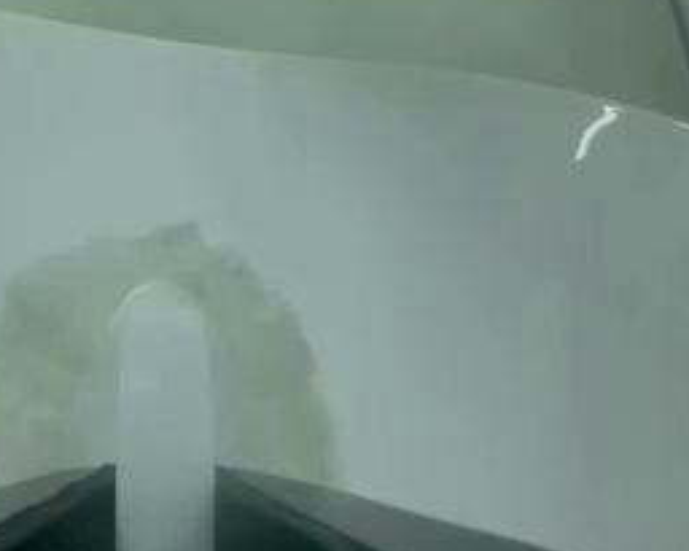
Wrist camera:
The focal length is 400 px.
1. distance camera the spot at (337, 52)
The distance from the camera to the spot at (337, 52) comes out to 39.4 cm.
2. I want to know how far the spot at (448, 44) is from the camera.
Looking through the camera, the spot at (448, 44) is about 38.8 cm away.
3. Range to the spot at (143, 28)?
Relative to the camera, the spot at (143, 28) sits at a depth of 40.5 cm.
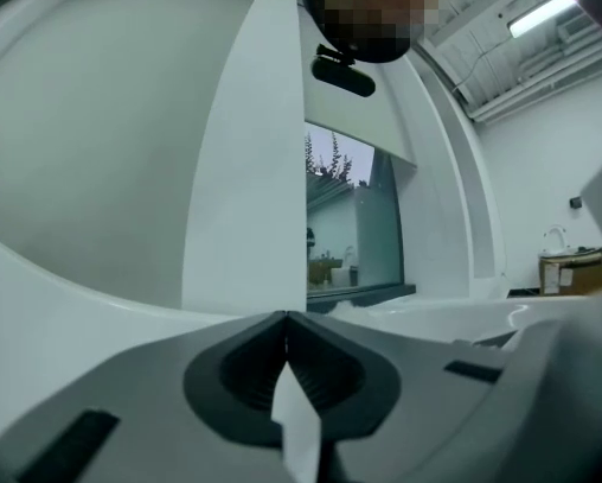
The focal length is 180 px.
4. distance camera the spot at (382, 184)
The distance from the camera to the spot at (382, 184) comes out to 105.7 cm.
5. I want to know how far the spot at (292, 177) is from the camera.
Looking through the camera, the spot at (292, 177) is about 33.6 cm away.
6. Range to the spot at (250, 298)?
Relative to the camera, the spot at (250, 298) sits at a depth of 27.5 cm.
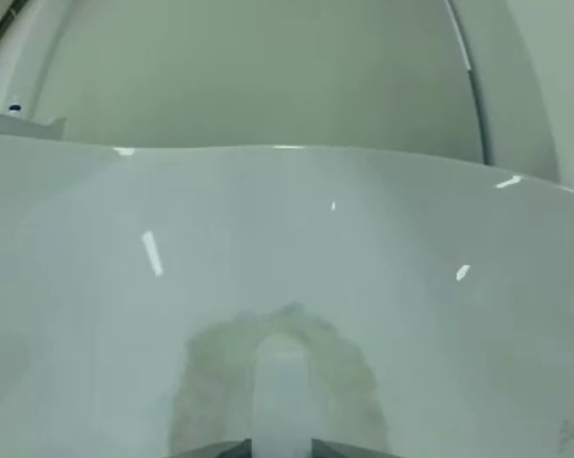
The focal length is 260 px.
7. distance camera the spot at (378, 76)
The distance from the camera to the spot at (378, 76) comes out to 47.3 cm.
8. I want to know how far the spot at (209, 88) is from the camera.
Looking through the camera, the spot at (209, 88) is about 58.9 cm away.
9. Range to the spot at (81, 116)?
Relative to the camera, the spot at (81, 116) sits at a depth of 74.6 cm.
